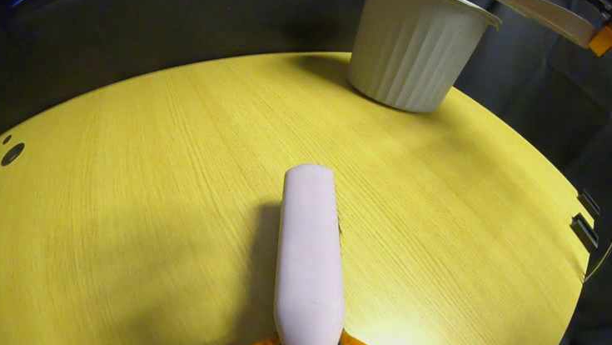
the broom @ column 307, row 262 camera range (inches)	5.1
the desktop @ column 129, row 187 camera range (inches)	8.9
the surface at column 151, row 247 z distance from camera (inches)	7.3
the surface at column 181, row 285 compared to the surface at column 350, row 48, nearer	surface at column 181, row 285
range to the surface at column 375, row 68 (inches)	15.1
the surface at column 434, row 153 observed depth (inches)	13.4
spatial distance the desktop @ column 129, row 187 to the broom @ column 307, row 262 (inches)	8.1
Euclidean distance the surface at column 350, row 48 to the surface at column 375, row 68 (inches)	10.5
